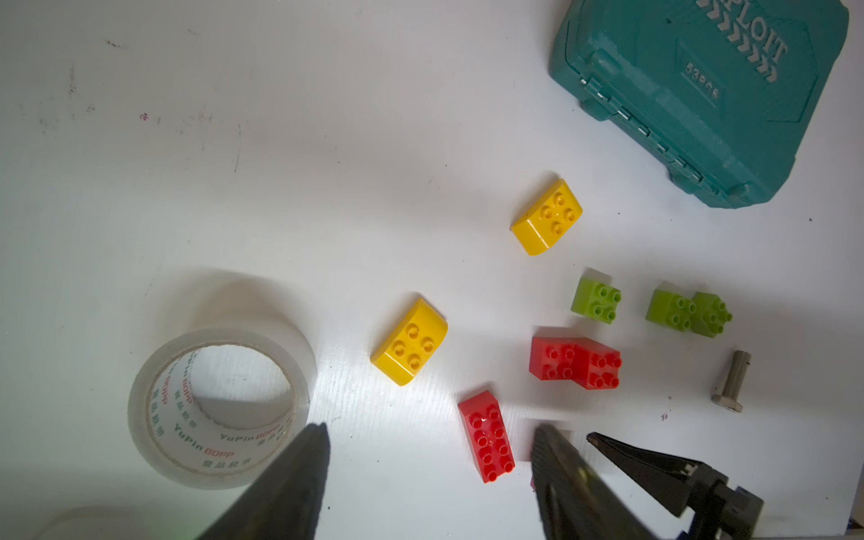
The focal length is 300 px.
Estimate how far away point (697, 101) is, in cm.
23.9
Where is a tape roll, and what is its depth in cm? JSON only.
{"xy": [208, 454], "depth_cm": 19.0}
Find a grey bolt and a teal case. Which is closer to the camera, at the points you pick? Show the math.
Grey bolt: pixel (727, 398), depth ≈ 33.5 cm
Teal case: pixel (706, 75), depth ≈ 23.9 cm
Comparison: 23.9 < 33.5
Answer: teal case
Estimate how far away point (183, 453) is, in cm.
18.1
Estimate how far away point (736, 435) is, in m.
0.364
